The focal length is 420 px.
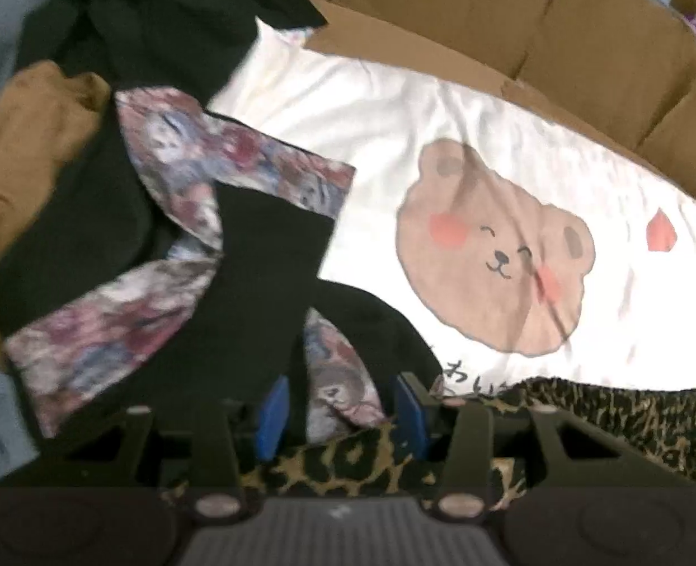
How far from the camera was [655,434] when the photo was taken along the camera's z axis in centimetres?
28.2

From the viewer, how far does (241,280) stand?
273 millimetres

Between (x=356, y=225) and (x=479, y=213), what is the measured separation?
0.12 meters

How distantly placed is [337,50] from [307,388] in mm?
425

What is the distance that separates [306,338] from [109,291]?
0.14 meters

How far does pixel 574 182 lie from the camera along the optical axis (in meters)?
0.42

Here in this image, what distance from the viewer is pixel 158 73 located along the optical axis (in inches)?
12.15

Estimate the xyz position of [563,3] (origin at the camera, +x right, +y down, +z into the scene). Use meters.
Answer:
(0.266, -0.343, 0.365)

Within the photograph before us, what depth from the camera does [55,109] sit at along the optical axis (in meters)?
0.27

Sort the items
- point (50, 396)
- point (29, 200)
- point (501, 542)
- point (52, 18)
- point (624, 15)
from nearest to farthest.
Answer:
point (501, 542)
point (50, 396)
point (29, 200)
point (52, 18)
point (624, 15)

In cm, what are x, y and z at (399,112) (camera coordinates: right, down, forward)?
(5.6, -18.4, 41.4)

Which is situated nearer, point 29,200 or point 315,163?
point 29,200

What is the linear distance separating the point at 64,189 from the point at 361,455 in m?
0.27

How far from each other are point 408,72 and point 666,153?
0.40 m

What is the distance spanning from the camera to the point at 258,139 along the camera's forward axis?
0.32m

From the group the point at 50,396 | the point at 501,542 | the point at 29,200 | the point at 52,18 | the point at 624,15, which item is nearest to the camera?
the point at 501,542

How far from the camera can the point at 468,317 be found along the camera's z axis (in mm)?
345

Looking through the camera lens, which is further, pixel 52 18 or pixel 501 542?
pixel 52 18

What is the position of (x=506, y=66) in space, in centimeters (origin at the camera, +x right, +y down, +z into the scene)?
(22.5, -30.4, 48.9)

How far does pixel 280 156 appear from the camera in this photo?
1.072 feet

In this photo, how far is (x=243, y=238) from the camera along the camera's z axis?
11.42 inches

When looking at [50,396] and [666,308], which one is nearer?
[50,396]

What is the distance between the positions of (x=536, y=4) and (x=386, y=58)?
0.707 ft
